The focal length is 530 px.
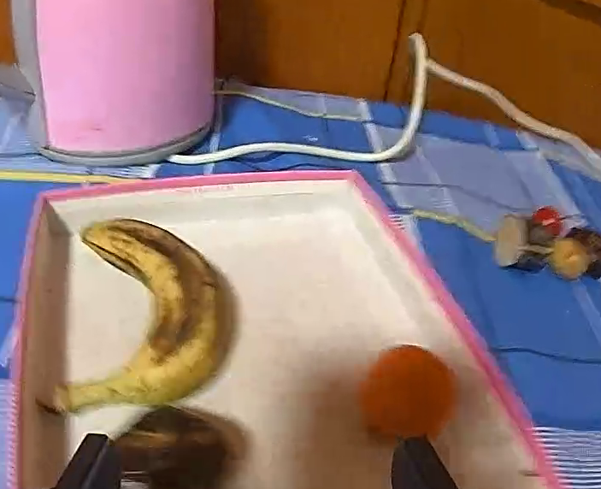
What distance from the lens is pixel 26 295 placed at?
8.06 inches

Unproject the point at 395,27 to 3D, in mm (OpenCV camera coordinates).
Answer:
(98, -220, 497)

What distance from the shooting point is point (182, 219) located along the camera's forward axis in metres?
0.298

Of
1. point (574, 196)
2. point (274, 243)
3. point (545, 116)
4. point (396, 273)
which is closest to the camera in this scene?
point (396, 273)

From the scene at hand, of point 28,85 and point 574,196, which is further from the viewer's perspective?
point 574,196

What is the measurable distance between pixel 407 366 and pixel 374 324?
6.5cm

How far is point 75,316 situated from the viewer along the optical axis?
236mm

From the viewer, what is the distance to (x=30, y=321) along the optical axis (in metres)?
0.201

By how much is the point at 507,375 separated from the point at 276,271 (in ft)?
0.441

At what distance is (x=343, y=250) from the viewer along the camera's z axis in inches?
12.04

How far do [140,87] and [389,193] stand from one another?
183mm

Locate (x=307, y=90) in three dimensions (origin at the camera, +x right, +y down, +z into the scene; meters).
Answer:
(0.009, -0.161, 0.532)

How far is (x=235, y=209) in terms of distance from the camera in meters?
0.307

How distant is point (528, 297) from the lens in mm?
311

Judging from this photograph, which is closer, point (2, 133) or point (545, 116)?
point (2, 133)

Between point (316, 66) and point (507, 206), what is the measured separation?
9.50 inches

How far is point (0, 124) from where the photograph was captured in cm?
38.6

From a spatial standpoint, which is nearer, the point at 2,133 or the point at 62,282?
the point at 62,282

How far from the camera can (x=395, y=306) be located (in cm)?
27.2

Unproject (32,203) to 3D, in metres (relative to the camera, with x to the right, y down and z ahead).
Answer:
(-0.170, -0.030, 0.304)

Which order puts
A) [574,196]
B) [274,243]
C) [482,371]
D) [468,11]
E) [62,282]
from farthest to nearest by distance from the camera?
1. [468,11]
2. [574,196]
3. [274,243]
4. [62,282]
5. [482,371]

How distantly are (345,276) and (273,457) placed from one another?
4.73 inches

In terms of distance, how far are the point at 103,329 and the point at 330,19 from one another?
38.8 cm
